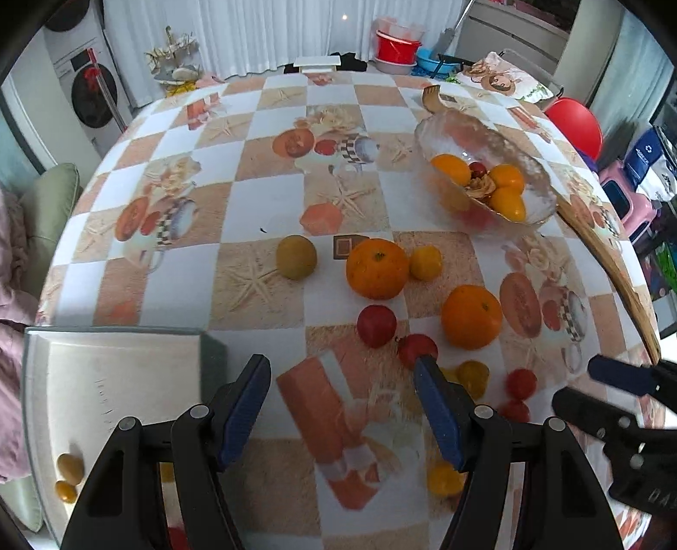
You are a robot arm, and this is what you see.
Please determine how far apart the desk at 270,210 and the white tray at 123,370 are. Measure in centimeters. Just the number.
16.3

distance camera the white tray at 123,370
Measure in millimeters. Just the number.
131

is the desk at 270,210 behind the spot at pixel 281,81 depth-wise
No

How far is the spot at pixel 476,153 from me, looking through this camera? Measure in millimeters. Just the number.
219

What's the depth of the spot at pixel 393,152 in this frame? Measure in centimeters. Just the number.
23.4

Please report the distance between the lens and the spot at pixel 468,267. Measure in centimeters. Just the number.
17.8

